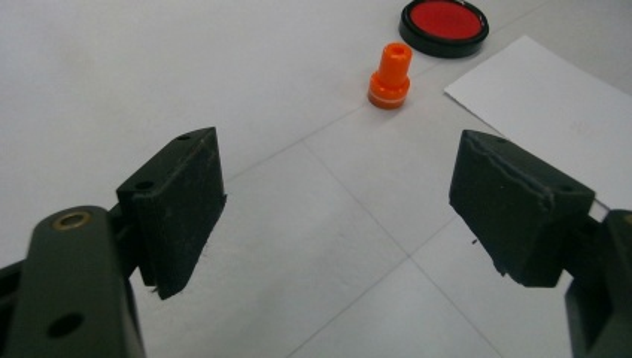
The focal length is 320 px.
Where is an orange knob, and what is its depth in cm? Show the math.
Position in the image: (389, 84)
Opposite edges: (387, 108), (392, 44)
Span in the image = √((392 − 387)² + (108 − 44)²) = 64 px
Physical span ≈ 3.9 cm
Distance from the camera = focal length × physical span / span in the image = 320 × 3.9 / 64 = 19.5 cm
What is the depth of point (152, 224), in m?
0.072
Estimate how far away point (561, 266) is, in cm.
7.6
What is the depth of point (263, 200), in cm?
17.4
